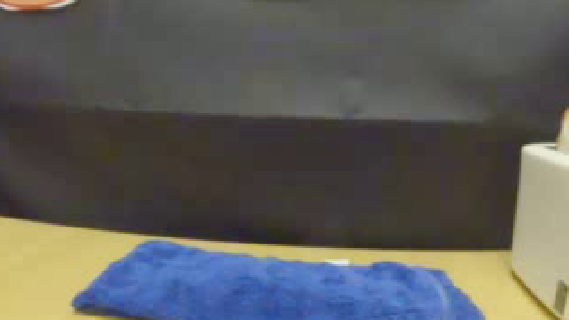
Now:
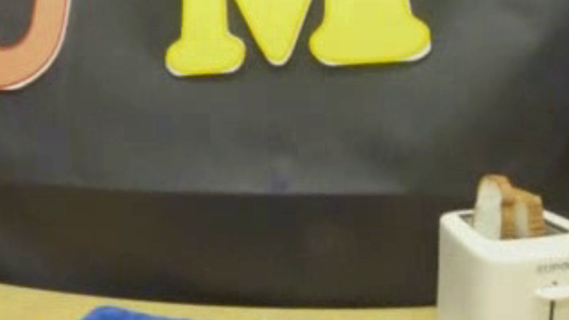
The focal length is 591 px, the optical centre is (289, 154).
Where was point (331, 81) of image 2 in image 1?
[408, 5]
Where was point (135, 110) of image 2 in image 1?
[192, 30]
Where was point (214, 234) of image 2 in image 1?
[272, 165]
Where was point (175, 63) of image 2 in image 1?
out of view
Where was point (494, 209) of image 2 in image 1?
out of view
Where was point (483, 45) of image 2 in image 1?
out of view
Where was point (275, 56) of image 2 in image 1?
out of view
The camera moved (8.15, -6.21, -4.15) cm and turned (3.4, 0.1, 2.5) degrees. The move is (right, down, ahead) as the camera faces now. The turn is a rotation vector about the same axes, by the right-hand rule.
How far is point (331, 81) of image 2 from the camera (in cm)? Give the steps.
Match in image 1: (408, 5)
Lens distortion: too large to triangulate
Depth ≈ 71.8 cm
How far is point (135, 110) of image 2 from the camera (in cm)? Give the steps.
Match in image 1: (192, 30)
Lens distortion: too large to triangulate
Depth ≈ 79.6 cm
